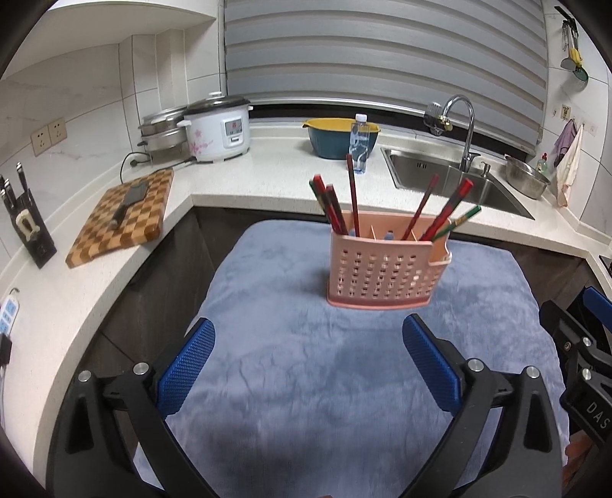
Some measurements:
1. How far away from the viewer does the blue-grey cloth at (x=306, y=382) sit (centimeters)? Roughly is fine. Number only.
28
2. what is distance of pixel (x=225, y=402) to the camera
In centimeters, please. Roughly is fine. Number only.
25
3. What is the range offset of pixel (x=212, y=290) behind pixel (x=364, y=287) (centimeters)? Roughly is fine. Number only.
7
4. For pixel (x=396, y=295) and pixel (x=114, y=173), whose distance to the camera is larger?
pixel (x=114, y=173)
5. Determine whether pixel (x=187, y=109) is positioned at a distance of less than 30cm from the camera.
No.
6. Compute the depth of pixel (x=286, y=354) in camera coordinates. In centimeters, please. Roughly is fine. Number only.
31
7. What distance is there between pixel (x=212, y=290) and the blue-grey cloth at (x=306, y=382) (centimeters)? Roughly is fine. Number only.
25
